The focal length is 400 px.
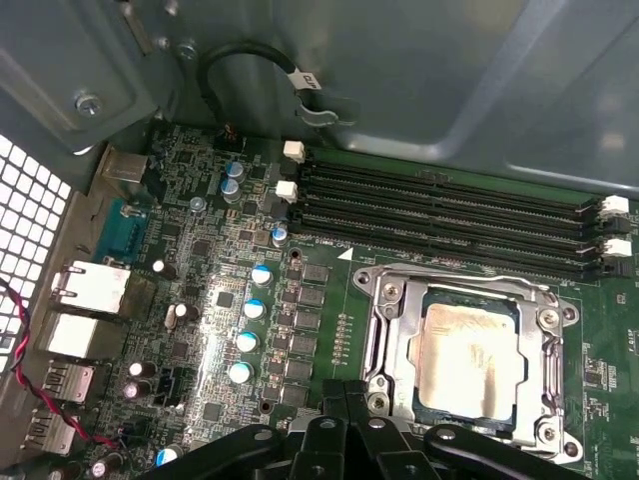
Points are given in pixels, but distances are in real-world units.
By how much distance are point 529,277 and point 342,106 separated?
115 mm

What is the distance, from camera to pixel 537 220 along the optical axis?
18.6cm

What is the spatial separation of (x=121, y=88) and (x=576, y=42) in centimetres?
14.5

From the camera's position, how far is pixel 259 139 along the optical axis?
198 millimetres

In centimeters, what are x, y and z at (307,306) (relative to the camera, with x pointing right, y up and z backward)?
(-0.4, -2.7, -17.3)

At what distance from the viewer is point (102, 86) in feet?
0.405

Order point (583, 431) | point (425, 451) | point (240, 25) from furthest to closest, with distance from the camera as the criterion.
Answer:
point (583, 431)
point (240, 25)
point (425, 451)

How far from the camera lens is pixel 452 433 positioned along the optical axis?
10.4cm

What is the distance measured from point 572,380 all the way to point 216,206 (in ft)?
0.578

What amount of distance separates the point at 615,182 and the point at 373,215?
0.386 ft

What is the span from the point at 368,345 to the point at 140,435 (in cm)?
9.6

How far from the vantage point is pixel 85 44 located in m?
0.111

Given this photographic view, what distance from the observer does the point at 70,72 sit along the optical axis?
114 mm

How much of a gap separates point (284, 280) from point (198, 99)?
8.8 centimetres

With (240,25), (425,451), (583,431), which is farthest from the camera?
(583,431)

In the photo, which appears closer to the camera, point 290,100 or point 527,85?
point 527,85

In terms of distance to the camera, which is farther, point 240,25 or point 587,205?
point 587,205

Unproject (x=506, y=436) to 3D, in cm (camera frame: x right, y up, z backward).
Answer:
(7.6, -7.6, -15.6)

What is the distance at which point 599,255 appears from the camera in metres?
0.173

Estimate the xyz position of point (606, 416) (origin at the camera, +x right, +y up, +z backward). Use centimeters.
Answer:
(12.2, -7.3, -16.6)

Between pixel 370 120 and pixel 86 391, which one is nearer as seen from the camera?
pixel 86 391

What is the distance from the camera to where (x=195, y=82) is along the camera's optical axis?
0.163 metres

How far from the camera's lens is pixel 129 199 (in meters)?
0.181
